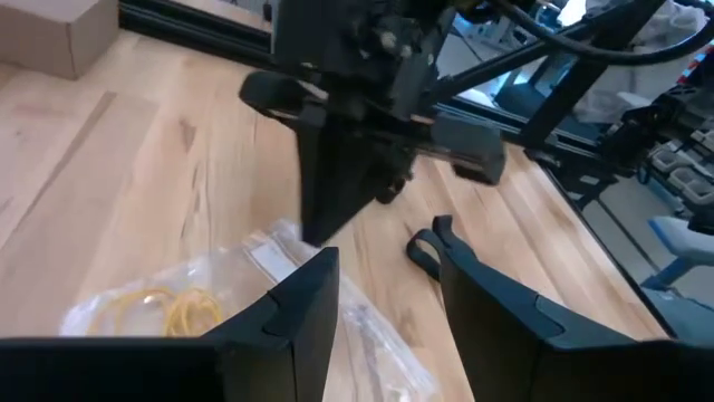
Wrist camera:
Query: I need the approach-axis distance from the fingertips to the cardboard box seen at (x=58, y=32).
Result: roughly 21.3 centimeters
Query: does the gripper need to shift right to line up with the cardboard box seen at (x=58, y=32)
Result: no
